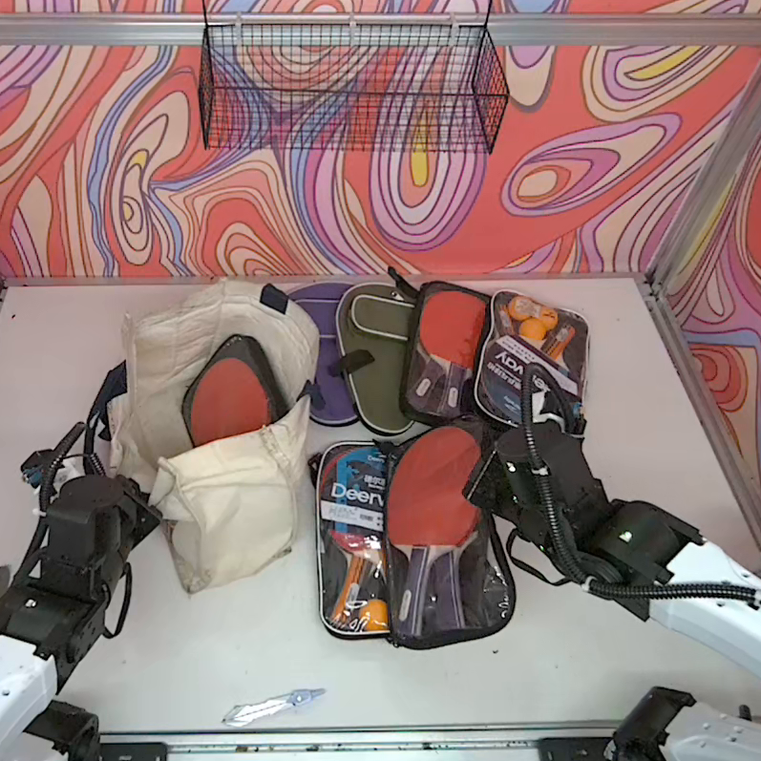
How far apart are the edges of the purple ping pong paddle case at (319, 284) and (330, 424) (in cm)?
26.8
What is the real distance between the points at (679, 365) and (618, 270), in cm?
21.9
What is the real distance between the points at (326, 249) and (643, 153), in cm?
52.2
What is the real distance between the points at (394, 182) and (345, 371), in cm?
32.3
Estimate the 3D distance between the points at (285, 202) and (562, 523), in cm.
72.9
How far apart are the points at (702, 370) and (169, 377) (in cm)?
87.0
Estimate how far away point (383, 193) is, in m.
1.139
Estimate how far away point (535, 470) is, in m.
0.585
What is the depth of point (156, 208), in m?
1.154
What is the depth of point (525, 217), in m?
1.161
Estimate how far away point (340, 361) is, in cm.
107.2
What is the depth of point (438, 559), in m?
0.813
